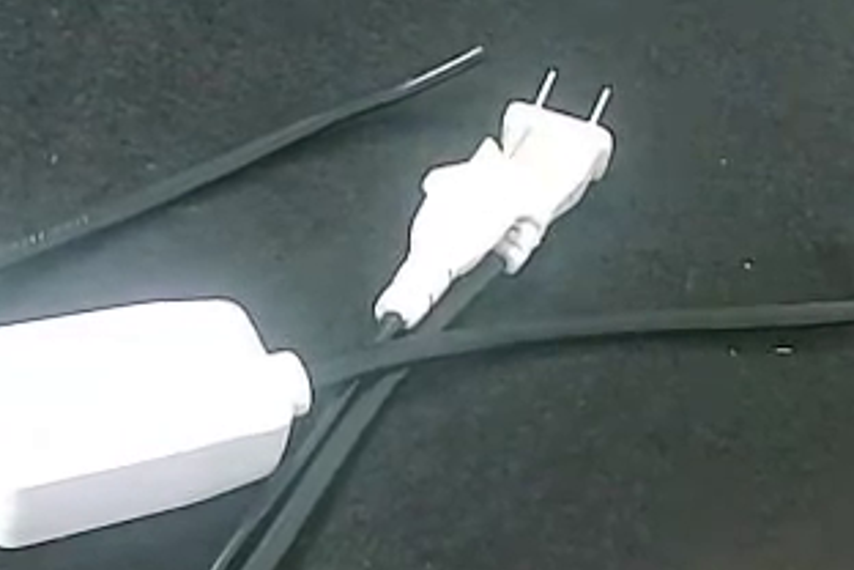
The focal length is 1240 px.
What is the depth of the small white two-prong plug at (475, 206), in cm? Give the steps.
Actual size ≈ 2.6 cm
Endpoints: (438, 168), (529, 260)
Apparent size = √((529 − 438)² + (260 − 168)²) = 129 px
Distance from the camera = focal length × actual size / apparent size = 1240 × 2.6 / 129 = 25.0 cm
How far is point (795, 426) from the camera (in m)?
0.25
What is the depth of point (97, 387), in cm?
19.0
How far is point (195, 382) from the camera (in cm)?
19.6
